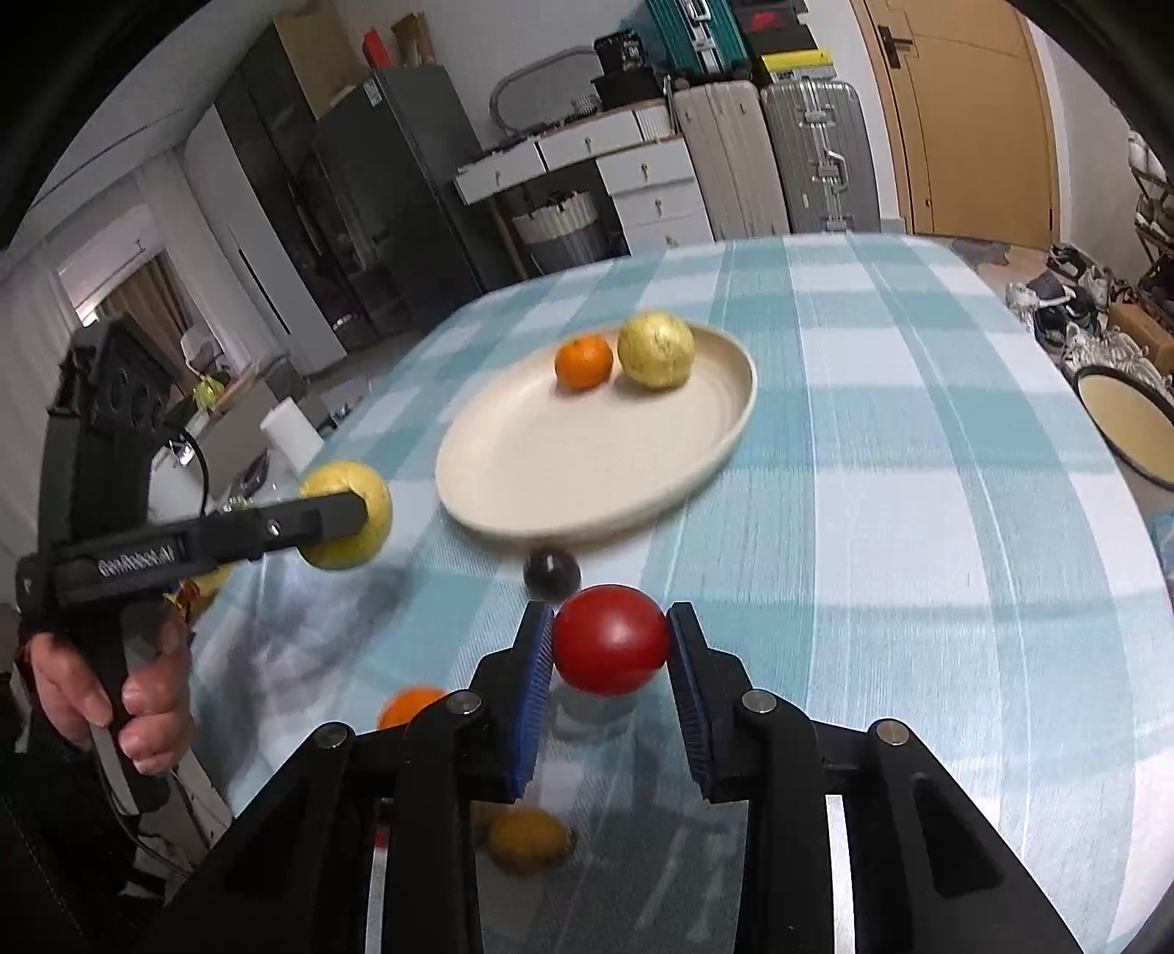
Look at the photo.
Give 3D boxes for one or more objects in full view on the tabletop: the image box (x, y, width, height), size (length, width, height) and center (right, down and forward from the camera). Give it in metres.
1. brown kiwi fruit: [486, 806, 90, 70], [0.025, 0.022, 0.024], [-0.018, 0.115, 0.108] m

